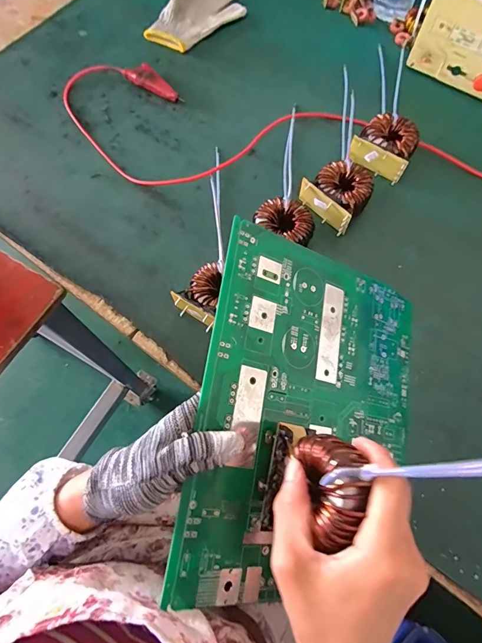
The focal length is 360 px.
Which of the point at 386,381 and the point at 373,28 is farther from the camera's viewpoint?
the point at 373,28

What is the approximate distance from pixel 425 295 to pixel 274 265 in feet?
0.73

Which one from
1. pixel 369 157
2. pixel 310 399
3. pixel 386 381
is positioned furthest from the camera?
pixel 369 157

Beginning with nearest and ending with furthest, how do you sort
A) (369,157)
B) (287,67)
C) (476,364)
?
(476,364) → (369,157) → (287,67)

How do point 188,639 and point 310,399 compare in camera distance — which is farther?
point 310,399

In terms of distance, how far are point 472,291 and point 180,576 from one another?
0.42m

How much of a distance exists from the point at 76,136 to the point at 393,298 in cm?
47.4

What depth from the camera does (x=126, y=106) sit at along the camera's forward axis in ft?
1.74

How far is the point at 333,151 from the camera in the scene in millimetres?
514

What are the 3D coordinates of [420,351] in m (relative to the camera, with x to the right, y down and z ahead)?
(0.198, 0.034, 0.398)

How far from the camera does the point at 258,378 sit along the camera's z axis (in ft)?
0.94

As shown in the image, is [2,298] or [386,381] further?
[2,298]

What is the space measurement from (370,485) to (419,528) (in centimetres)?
18.0

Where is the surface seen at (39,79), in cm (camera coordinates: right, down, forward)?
(-30.6, -36.6, 55.0)

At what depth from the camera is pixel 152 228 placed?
456 mm

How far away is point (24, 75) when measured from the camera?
0.56 meters

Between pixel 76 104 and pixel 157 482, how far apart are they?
0.55m

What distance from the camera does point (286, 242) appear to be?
32.3cm

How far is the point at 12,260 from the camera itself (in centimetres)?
43.5

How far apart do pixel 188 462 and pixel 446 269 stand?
1.260 feet

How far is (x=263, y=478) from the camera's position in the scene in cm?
27.3

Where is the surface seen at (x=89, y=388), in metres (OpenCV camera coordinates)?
(-0.494, 0.218, 1.172)

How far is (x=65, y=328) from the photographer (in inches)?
27.63
